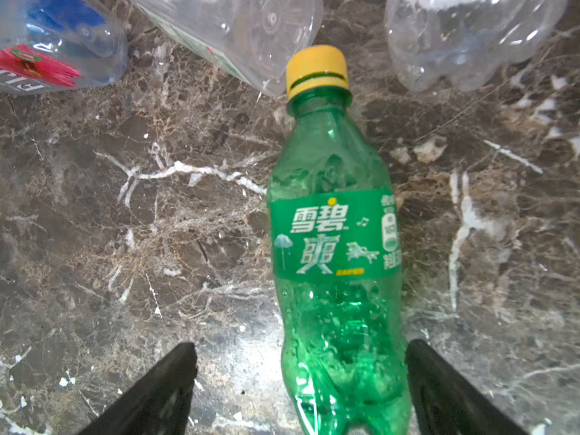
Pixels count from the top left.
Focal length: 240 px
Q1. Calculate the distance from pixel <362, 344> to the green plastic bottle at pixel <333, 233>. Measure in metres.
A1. About 0.042 metres apart.

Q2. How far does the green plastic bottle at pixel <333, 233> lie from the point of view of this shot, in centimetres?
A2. 9.2 centimetres from the camera.

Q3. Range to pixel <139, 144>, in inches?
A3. 7.7 inches from the camera.

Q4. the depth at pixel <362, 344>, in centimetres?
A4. 9.4 centimetres or so.

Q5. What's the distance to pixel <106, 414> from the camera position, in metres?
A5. Close to 0.064 metres.

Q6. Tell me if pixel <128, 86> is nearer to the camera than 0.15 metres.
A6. no

